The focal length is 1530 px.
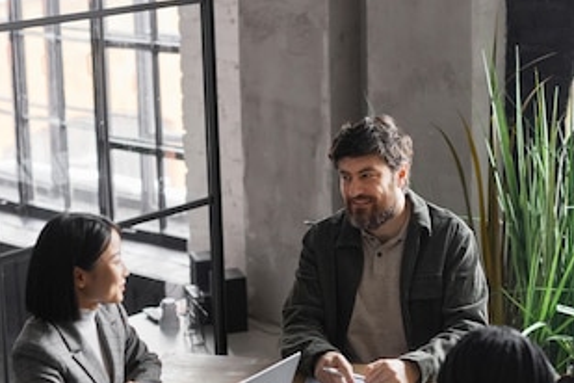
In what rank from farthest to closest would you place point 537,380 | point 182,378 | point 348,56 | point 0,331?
point 348,56, point 0,331, point 182,378, point 537,380

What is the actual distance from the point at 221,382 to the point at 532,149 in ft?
4.33

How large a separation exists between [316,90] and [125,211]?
0.91m

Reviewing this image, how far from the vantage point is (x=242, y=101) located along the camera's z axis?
568 cm

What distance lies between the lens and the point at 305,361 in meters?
3.65

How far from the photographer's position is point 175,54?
552 cm

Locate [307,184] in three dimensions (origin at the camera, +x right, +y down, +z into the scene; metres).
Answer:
(0.07, -0.02, 5.52)

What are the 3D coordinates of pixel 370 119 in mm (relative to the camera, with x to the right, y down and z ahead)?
(209, -179, 3821)

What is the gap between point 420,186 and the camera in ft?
17.0

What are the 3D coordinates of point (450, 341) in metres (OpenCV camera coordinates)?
(0.39, 0.36, 3.70)

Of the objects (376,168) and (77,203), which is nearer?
(376,168)

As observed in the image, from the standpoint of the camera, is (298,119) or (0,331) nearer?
(0,331)

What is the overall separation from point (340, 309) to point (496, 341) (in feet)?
5.09

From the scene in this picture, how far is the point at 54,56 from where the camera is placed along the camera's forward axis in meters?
5.10

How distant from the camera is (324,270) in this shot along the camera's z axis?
153 inches

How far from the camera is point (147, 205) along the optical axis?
519 centimetres

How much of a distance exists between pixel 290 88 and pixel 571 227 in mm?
1327

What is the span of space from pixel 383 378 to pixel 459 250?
50 centimetres

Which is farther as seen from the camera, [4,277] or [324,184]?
[324,184]

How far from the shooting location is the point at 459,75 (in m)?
4.97

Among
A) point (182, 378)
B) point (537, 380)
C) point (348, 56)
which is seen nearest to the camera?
point (537, 380)

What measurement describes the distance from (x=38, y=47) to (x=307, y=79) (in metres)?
0.95

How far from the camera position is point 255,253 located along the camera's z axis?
19.0 ft
